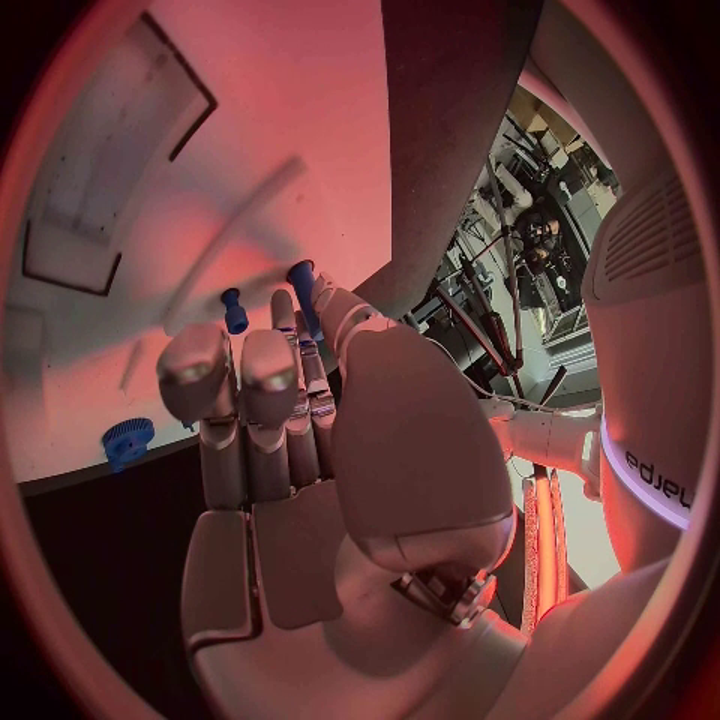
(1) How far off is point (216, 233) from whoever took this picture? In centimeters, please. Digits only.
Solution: 7.4
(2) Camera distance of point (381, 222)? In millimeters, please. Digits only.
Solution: 153
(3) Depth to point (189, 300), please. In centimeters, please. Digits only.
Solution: 8.9
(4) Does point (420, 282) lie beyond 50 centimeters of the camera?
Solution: No
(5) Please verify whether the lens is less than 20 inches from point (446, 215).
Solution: Yes
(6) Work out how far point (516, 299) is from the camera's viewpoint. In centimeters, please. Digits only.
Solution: 49.1
